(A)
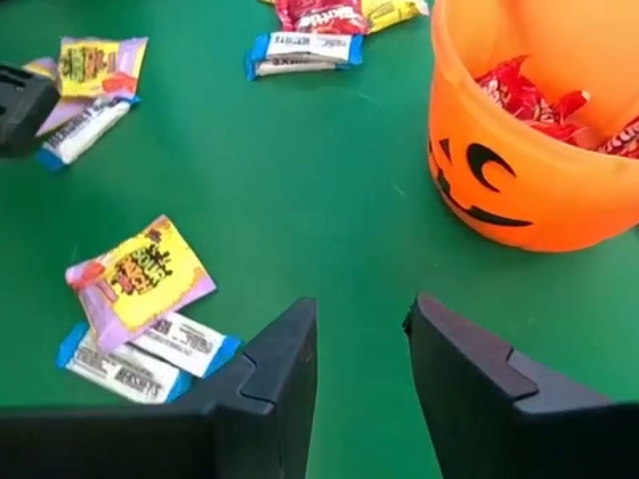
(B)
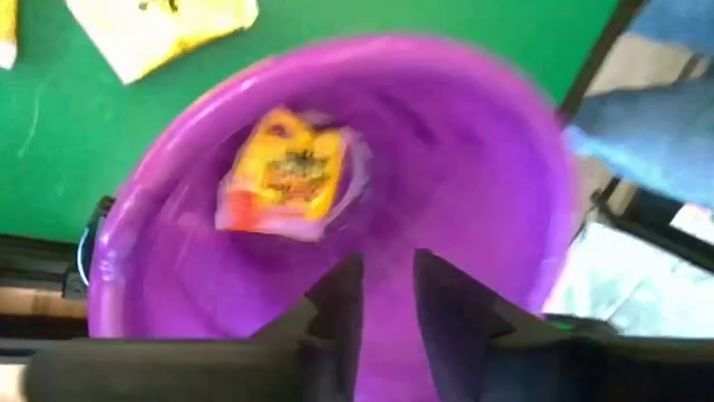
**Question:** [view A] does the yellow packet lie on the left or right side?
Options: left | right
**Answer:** left

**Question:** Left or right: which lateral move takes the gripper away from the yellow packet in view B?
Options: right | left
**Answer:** right

